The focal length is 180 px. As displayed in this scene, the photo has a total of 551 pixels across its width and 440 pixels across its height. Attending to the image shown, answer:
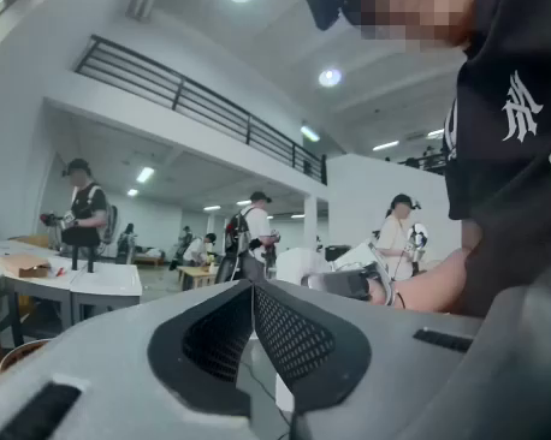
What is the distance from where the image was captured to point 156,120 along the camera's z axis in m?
1.881

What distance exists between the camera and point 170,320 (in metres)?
0.066

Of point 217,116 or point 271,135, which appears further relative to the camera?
point 271,135

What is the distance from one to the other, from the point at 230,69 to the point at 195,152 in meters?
2.279

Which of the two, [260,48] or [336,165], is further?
[336,165]

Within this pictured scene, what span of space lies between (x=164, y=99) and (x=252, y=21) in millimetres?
2502

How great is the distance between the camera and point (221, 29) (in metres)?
2.382

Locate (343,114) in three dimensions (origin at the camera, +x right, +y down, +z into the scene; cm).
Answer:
(217.5, -311.5, 491.6)

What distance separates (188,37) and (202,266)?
4.760 metres

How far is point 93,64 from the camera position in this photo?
118.6 cm

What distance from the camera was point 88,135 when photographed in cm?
202.8

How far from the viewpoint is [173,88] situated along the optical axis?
2.186 metres

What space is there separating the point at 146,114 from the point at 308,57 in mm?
3782

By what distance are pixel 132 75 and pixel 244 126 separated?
2217mm

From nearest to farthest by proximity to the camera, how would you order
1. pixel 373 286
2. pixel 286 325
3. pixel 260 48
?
pixel 286 325 → pixel 373 286 → pixel 260 48

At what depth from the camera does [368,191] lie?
4.251m

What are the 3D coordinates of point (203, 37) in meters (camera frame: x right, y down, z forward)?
(-1.358, -3.749, 2.433)

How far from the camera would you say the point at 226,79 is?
2.941 metres

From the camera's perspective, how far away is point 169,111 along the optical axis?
1.979 metres

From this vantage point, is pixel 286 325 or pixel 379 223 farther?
pixel 379 223

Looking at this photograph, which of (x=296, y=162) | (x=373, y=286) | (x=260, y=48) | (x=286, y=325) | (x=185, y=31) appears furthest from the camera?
(x=296, y=162)

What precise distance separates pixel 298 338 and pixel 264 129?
13.629 ft

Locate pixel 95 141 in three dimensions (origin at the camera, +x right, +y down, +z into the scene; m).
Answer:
(-3.363, -1.384, 2.213)
